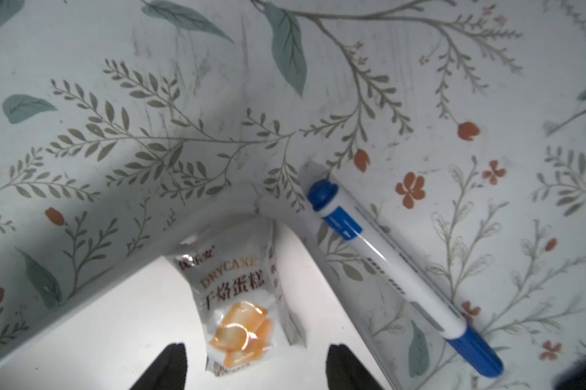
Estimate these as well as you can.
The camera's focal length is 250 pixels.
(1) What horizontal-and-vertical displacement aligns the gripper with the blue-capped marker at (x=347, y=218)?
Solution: 3.9 cm to the right / 3.3 cm up
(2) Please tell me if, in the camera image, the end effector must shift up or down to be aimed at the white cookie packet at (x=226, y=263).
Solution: up
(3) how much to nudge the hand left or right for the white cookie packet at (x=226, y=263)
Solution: 1.5 cm to the left
